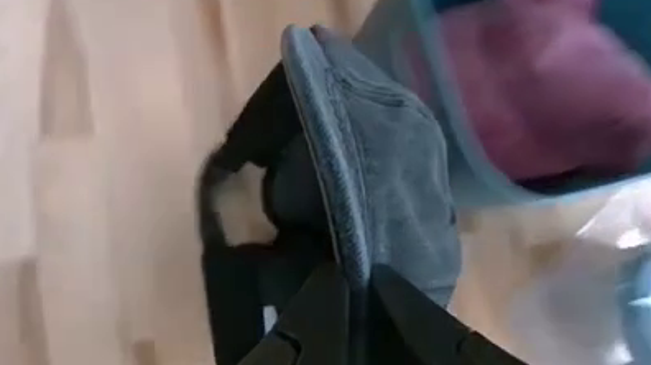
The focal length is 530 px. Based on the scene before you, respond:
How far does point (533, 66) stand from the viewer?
0.35 meters

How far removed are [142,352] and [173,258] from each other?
5.6 cm

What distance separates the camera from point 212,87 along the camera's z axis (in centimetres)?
35.8

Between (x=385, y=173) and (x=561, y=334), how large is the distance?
0.37 metres

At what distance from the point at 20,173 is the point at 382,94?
24.8 cm

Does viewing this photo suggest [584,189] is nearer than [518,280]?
Yes

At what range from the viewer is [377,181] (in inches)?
4.87

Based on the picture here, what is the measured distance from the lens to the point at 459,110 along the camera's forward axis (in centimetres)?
29.0

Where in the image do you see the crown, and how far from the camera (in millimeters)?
[406, 176], 130 millimeters

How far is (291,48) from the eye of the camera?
11.8 centimetres

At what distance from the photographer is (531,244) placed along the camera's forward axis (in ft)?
1.44

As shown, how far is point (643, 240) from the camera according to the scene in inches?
19.41

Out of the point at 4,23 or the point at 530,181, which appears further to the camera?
the point at 530,181

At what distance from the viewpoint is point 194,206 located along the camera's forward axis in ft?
1.09

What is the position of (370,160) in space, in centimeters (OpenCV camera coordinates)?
(1.0, -0.5, 12.4)

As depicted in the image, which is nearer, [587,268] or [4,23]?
[4,23]

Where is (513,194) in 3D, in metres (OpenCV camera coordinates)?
(0.101, 0.007, 0.291)
